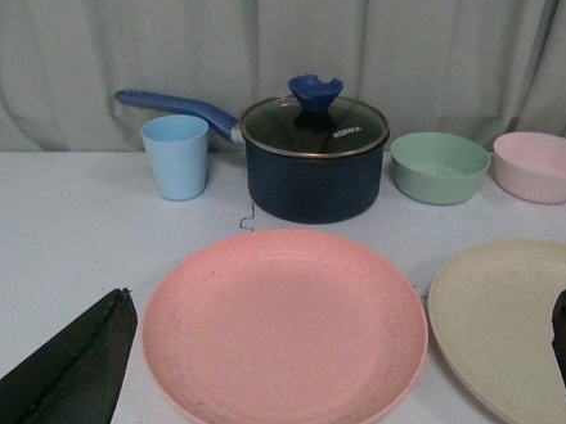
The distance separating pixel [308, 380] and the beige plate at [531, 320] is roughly 20.2 cm.
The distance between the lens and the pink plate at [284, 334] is 44.0 cm.
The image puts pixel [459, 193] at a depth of 59.7 cm.
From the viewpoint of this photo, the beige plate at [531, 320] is 44.2 cm away.
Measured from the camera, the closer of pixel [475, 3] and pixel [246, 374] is pixel [246, 374].
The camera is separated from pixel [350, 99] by 64.5 cm.
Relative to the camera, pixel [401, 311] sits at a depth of 44.2 cm.
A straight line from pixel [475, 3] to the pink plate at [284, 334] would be 43.8 cm long.
